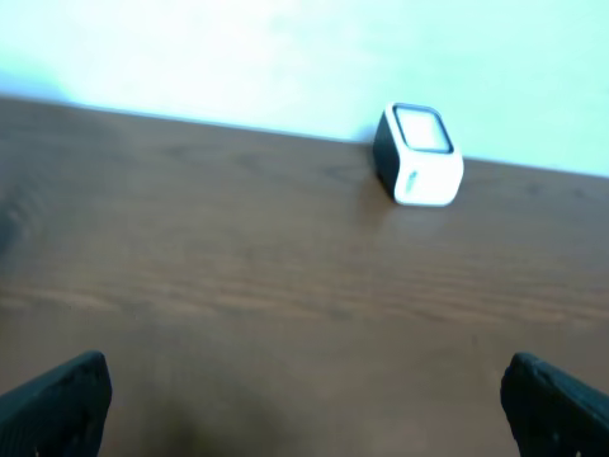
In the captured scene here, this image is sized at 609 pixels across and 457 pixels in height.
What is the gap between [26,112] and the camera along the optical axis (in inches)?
19.69

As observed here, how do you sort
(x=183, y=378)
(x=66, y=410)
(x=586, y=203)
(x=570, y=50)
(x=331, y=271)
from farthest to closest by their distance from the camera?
(x=586, y=203), (x=570, y=50), (x=331, y=271), (x=183, y=378), (x=66, y=410)

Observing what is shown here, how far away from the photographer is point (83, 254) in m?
0.337

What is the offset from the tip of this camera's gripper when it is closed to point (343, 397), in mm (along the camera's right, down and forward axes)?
(28, 83, 189)

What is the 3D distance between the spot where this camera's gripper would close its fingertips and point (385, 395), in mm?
221

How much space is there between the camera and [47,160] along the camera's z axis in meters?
0.431

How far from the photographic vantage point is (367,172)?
1.838 feet

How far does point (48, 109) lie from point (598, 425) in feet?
2.011

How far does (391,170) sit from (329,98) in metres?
0.155

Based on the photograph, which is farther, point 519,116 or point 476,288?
point 519,116

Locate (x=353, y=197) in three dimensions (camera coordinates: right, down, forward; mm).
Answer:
(59, -37, 497)

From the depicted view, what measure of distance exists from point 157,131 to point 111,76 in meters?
0.094

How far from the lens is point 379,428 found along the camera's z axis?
10.68 inches

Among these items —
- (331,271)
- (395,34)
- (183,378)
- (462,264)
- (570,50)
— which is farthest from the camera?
(570,50)

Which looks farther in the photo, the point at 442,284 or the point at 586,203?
the point at 586,203

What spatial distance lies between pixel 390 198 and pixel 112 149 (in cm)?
33.4

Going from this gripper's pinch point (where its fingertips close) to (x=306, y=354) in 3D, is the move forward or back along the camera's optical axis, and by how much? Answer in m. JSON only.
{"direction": "forward", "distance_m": 0.210}

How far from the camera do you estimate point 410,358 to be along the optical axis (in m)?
0.322

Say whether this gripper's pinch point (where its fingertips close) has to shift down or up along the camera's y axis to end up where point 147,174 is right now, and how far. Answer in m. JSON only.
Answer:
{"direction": "up", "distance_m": 0.093}

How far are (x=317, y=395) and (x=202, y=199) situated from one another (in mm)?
239

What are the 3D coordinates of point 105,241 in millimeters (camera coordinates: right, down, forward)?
(-172, 12, 354)

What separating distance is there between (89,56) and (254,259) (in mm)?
357

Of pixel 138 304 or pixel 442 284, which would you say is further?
pixel 442 284

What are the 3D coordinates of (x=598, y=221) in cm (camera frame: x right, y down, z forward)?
(42.1, -1.0, 58.5)

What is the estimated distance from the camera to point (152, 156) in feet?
1.569

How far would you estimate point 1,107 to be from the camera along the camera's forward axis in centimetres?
49.9

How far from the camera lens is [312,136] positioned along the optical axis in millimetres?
615
